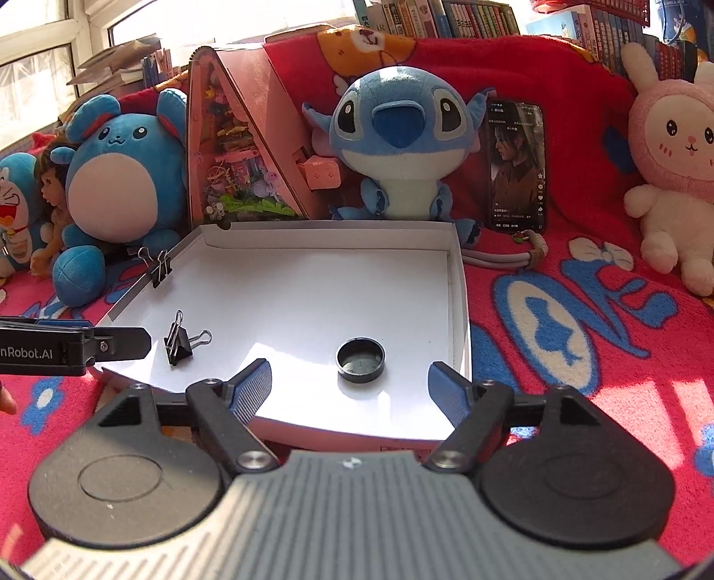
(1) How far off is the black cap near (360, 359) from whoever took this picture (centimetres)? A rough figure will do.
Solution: Its depth is about 22 cm.
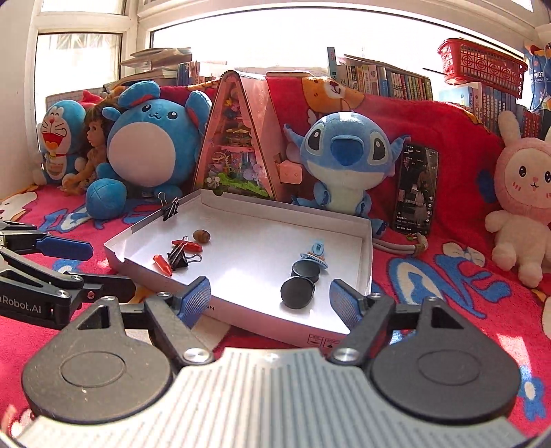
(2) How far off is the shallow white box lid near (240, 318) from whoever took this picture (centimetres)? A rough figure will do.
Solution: Its depth is about 21 cm.
